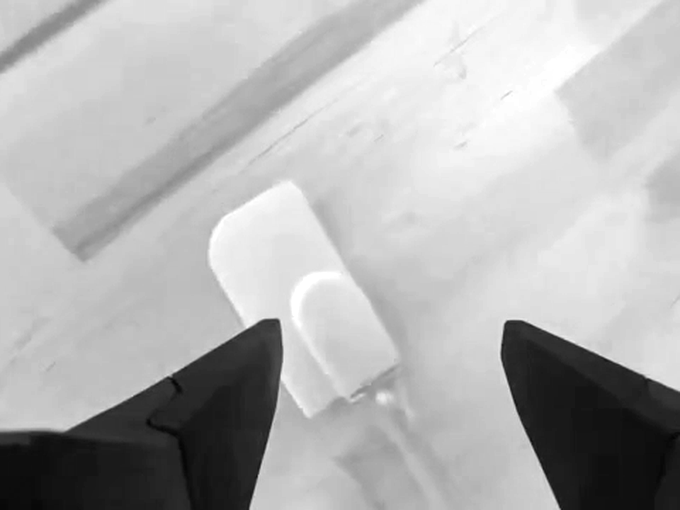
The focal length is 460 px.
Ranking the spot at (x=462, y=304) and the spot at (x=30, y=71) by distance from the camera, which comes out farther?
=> The spot at (x=462, y=304)
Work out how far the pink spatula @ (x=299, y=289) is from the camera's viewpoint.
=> 123 millimetres
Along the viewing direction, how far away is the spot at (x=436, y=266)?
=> 135 millimetres
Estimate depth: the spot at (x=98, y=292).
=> 116 millimetres
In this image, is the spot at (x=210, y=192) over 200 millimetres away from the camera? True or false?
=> False
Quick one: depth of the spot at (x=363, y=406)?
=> 135 millimetres
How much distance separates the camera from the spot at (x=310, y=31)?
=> 119 millimetres
